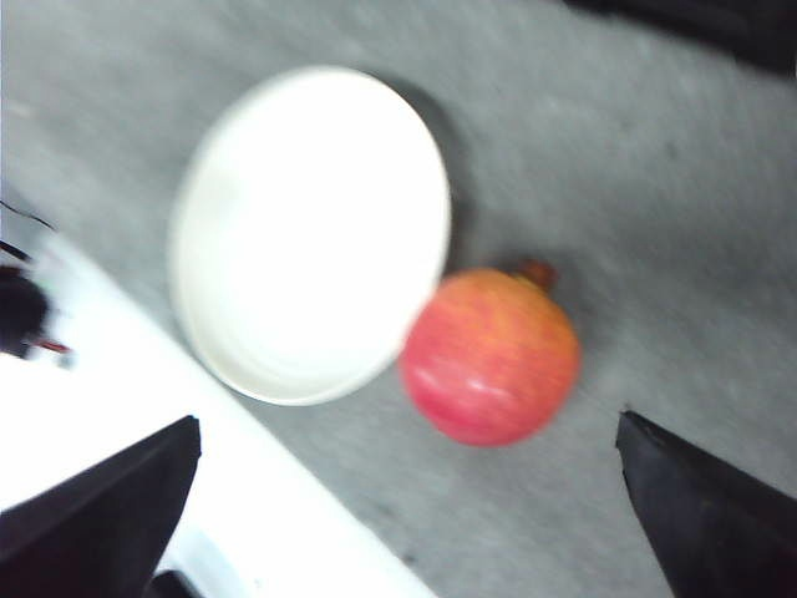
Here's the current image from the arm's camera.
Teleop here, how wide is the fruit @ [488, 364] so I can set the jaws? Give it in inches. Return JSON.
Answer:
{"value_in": 3.0}
